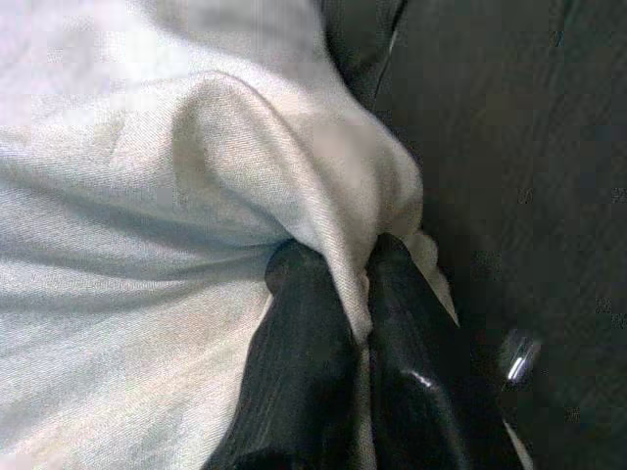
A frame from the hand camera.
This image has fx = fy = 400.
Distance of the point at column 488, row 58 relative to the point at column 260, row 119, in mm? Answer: 165 mm.
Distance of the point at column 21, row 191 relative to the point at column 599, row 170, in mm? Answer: 164 mm.
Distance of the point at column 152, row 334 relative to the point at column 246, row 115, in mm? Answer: 56 mm.
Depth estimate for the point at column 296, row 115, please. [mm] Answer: 80 mm.
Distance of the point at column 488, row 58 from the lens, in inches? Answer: 7.6 in.
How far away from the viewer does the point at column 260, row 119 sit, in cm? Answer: 7.2 cm.
